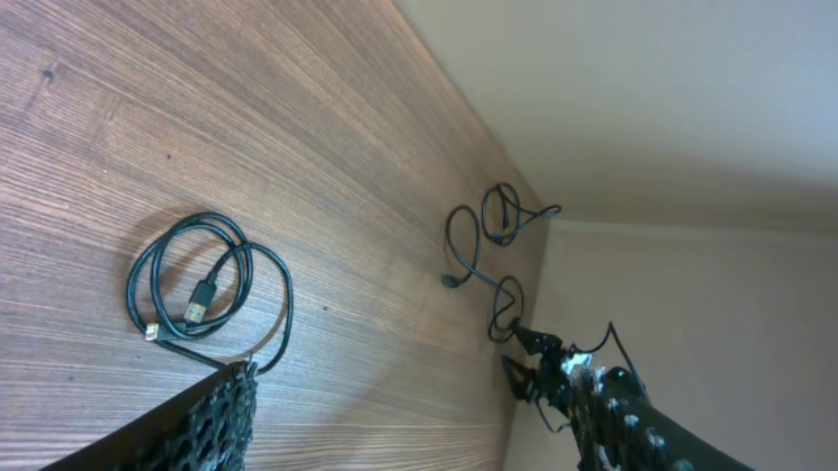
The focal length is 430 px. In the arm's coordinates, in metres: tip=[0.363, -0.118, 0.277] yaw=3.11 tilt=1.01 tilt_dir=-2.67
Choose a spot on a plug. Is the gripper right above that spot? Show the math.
Plug: at (204, 289)
Going straight down, the gripper lands at: (38, 274)
Offset right in the picture ≈ 0.096 m
Offset up in the picture ≈ -0.020 m
Picture right, in the arm's axes = (cos(yaw), sin(yaw)) = (cos(3.11), sin(3.11)) = (-1.000, 0.032)
Picture up, in the arm's axes = (-sin(yaw), cos(yaw)) = (-0.032, -1.000)
Move = offset right × picture right + offset up × picture up = 0.096 × (-1.000, 0.032) + (-0.020) × (-0.032, -1.000) = (-0.095, 0.023) m
New position = tip + move = (0.363, -0.118) + (-0.095, 0.023) = (0.268, -0.095) m
Distance to move = √((-0.095)² + 0.023²) = 0.098 m
Lined up (within 0.02 m)? 0.098 ≥ 0.02, so no
